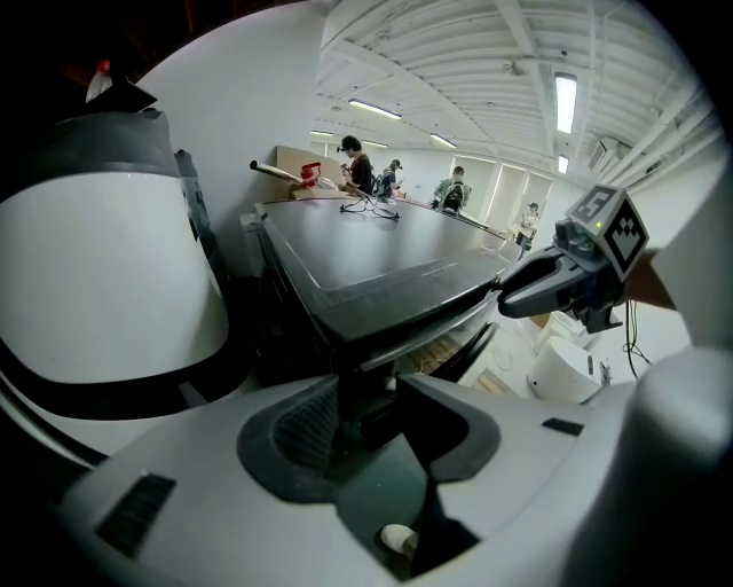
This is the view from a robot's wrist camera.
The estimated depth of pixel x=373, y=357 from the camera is 4.3 inches.
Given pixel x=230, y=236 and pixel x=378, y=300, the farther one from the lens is pixel x=230, y=236.
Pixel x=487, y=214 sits 179.4 inches from the camera.
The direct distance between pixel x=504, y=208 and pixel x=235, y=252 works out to 252.3 inches.
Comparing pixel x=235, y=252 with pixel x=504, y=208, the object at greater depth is pixel x=504, y=208.
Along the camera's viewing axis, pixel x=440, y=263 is 8.0 inches out.
